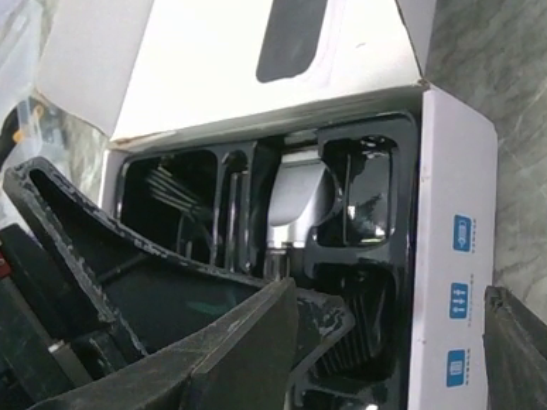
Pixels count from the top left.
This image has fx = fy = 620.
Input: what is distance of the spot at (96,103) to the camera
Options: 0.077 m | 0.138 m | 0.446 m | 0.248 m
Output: 0.446 m
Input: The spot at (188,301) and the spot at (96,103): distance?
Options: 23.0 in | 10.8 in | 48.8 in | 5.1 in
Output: 10.8 in
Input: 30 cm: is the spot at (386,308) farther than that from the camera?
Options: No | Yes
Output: No
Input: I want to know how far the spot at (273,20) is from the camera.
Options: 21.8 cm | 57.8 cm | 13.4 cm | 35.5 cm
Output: 35.5 cm
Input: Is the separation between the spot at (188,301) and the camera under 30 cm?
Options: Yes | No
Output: Yes
